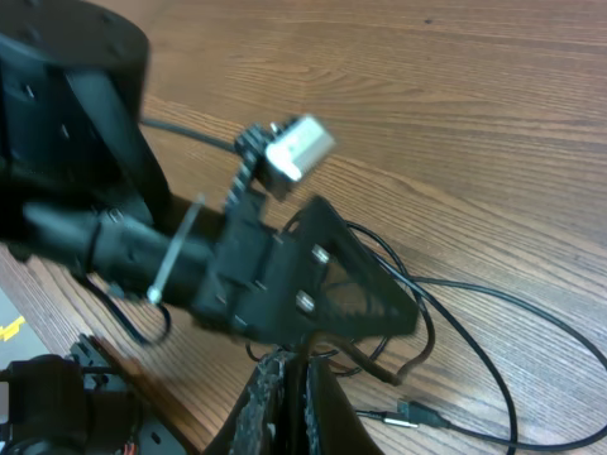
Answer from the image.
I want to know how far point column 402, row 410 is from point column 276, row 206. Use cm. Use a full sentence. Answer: As the crow flies, point column 402, row 410 to point column 276, row 206 is 27.7 cm.
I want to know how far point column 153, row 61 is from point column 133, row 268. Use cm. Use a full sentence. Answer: As the crow flies, point column 153, row 61 to point column 133, row 268 is 74.1 cm.
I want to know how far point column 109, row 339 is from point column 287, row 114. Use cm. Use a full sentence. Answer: As the crow flies, point column 109, row 339 to point column 287, row 114 is 39.8 cm.
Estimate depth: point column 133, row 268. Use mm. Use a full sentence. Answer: From the lens, point column 133, row 268 is about 196 mm away.
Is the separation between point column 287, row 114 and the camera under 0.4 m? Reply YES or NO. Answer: NO
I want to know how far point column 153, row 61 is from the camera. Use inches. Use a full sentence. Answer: Relative to the camera, point column 153, row 61 sits at a depth of 31.9 in.
